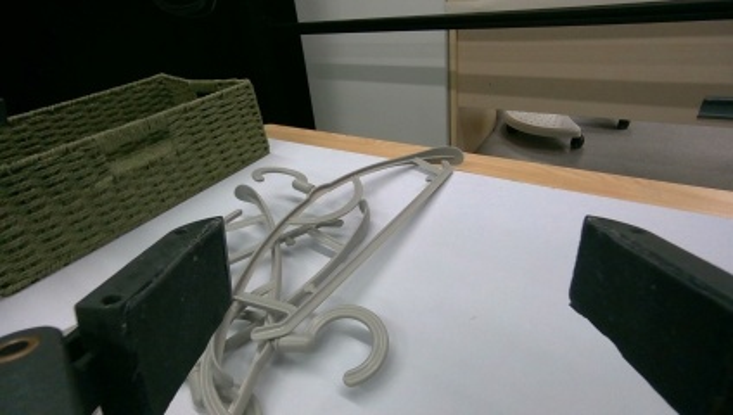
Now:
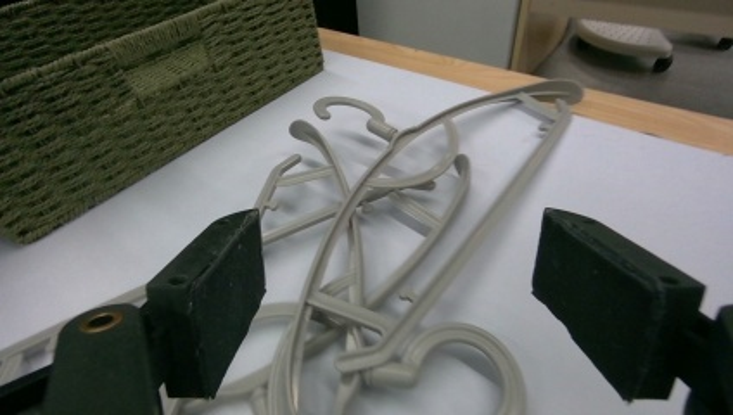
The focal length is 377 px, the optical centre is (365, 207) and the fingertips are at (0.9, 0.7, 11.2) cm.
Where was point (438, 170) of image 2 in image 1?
[344, 210]
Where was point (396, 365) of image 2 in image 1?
[297, 335]
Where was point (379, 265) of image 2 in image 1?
[297, 280]
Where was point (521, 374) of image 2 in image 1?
[388, 334]
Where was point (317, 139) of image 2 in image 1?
[254, 197]
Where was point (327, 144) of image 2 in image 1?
[262, 200]
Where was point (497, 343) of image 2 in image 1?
[374, 317]
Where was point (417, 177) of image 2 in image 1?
[327, 215]
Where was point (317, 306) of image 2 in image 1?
[241, 300]
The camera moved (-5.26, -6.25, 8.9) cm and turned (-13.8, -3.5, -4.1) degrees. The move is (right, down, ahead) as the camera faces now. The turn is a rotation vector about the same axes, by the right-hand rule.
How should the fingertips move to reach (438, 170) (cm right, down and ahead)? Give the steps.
In image 1: (344, 210)
Lens distortion: small
Corrected for the turn = (344, 210) rotated by (13.8, 3.5, 4.1) degrees = (370, 117)
Parallax in x = 370 − 438 = -68 px
Pixels from centre = 370 − 365 = 5 px
Depth = (focal length × move right − pixels from centre × move ahead) / parallax = (377 × (-5.26) − 5 × 8.9) / (-68) = (-1983.02 − 44.5) / (-68) = -2027.52 / (-68) = 29.8 cm
Right of the camera = (x − centre x) × depth / focal length = (438 − 365) × 29.8 / 377 = 5.8 cm
Down from the camera = (y − centre y) × depth / focal length = (170 − 207) × 29.8 / 377 = -2.9 cm
From the fingertips = (right, down, depth) − fingertips = (5.8, -2.9, 29.8) − (0.9, 0.7, 11.2) = (4.9, -3.6, 18.6) cm
If I closed now, would that point be between the fingertips? no
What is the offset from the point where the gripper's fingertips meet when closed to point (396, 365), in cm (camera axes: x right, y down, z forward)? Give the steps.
In image 1: (297, 335)
Lens distortion: small
Corrected for the turn = (297, 335) rotated by (13.8, 3.5, 4.1) degrees = (318, 235)
Parallax in y = 235 − 365 = -130 px
Pixels from centre = 235 − 207 = 28 px
Depth = (focal length × move down − pixels from centre × move ahead) / parallax = (377 × (-6.25) − 28 × 8.9) / (-130) = (-2356.25 − 249.2) / (-130) = -2605.45 / (-130) = 20.0 cm
Right of the camera = (x − centre x) × depth / focal length = (396 − 365) × 20.0 / 377 = 1.6 cm
Down from the camera = (y − centre y) × depth / focal length = (365 − 207) × 20.0 / 377 = 8.4 cm
From the fingertips = (right, down, depth) − fingertips = (1.6, 8.4, 20.0) − (0.9, 0.7, 11.2) = (0.7, 7.7, 8.8) cm
If I closed now, would that point be between the fingertips? no
